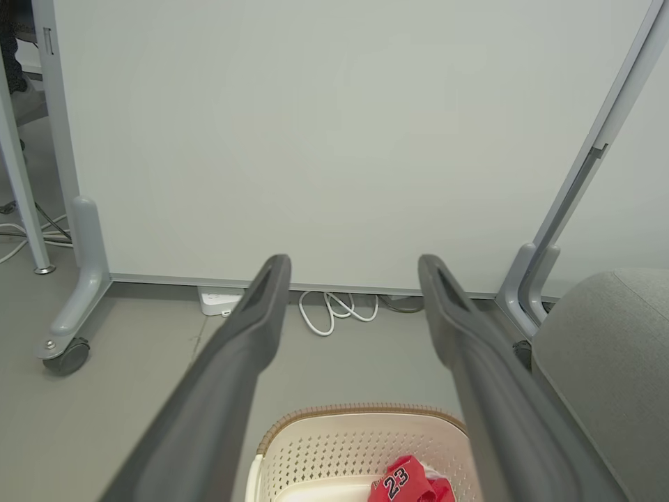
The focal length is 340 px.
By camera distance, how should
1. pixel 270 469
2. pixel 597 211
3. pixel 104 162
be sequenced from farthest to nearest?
pixel 597 211 → pixel 104 162 → pixel 270 469

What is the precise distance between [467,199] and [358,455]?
0.528 meters

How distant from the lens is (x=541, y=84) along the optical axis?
0.592 metres

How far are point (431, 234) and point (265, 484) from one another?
551 mm

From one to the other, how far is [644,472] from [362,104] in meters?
0.686

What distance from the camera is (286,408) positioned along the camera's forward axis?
613 millimetres

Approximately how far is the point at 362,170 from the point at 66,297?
0.683m

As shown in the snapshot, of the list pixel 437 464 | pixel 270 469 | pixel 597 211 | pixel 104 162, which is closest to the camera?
pixel 270 469

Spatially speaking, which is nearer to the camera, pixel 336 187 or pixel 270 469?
pixel 270 469

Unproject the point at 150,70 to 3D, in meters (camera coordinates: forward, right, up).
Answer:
(0.535, -0.286, 0.281)

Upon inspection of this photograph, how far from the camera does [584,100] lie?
0.615m

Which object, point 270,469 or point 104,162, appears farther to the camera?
point 104,162

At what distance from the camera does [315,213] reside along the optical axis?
0.695 meters

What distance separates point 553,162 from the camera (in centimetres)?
68.5

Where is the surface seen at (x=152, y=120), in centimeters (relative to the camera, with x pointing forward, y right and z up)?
(57.5, -30.0, 21.6)

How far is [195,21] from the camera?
50.5 centimetres

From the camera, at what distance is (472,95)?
1.951 feet

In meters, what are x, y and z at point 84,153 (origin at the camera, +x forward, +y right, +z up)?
(0.594, -0.422, 0.165)

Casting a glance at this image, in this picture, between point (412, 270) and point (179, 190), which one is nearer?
point (179, 190)

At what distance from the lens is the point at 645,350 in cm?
43.2

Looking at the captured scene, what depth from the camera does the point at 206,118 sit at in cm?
58.1

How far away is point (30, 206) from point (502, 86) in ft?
3.234

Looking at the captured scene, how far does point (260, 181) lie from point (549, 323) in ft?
2.016
